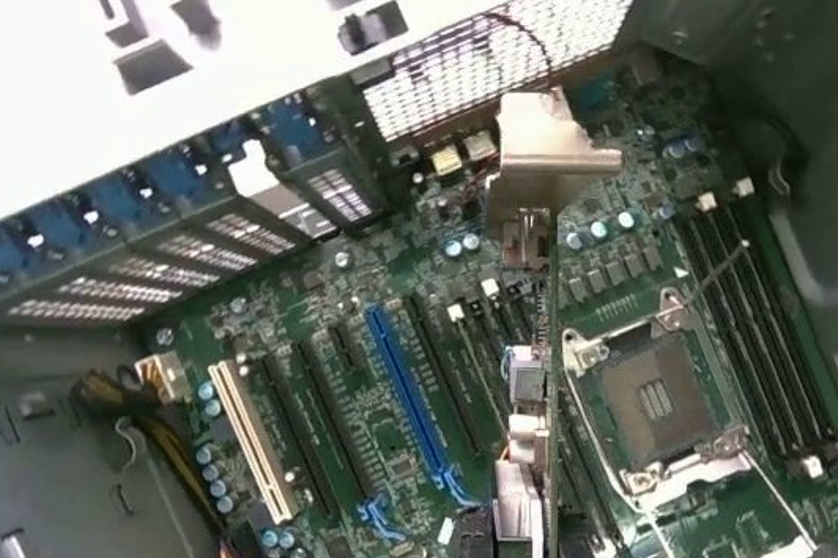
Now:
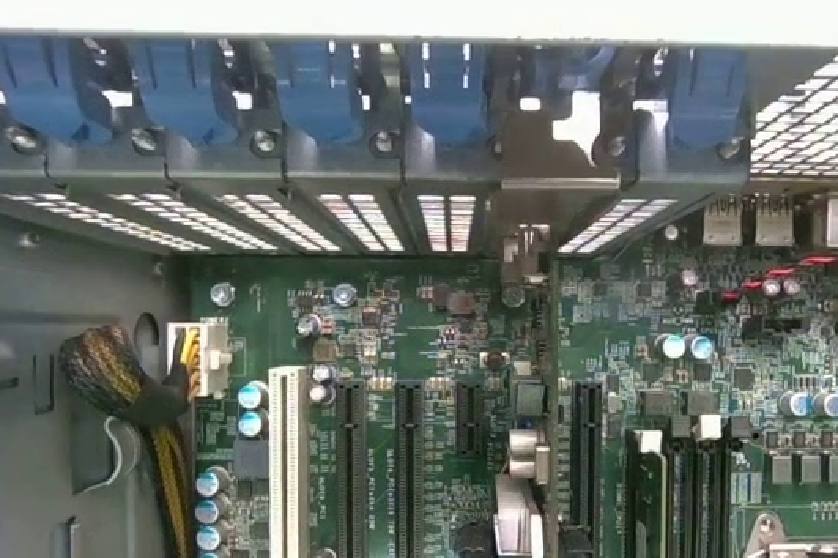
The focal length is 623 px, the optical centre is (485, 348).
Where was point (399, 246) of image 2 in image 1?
[252, 259]
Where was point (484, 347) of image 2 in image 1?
[338, 300]
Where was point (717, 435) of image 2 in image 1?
[496, 291]
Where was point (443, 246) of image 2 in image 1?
[276, 248]
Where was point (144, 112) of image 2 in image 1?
[49, 242]
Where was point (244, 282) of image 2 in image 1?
[176, 324]
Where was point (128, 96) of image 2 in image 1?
[40, 237]
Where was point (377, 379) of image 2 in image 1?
[281, 349]
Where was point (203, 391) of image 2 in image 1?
[172, 395]
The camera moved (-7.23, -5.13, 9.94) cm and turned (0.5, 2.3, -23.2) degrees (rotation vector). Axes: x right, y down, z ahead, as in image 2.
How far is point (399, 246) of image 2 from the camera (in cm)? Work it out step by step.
Same point in image 1: (252, 259)
Lens distortion: small
Corrected for the turn = (252, 259) rotated by (-0.5, -2.3, 23.2) degrees = (278, 173)
Shift in x = 278 - 399 = -121 px
Pixels from centre = 278 - 485 = -207 px
Depth = (focal length * move right - pixels from centre * move ahead) / shift = (623 * (-7.23) - (-207) * 9.94) / (-121) = (-4504.29 - (-2057.58)) / (-121) = -2446.71 / (-121) = 20.2 cm
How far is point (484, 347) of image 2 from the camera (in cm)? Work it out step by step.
Same point in image 1: (338, 300)
Lens distortion: small
Corrected for the turn = (338, 300) rotated by (-0.5, -2.3, 23.2) degrees = (342, 245)
Shift in x = 342 - 484 = -142 px
Pixels from centre = 342 - 485 = -143 px
Depth = (focal length * move right - pixels from centre * move ahead) / shift = (623 * (-7.23) - (-143) * 9.94) / (-142) = (-4504.29 - (-1421.42)) / (-142) = -3082.87 / (-142) = 21.7 cm
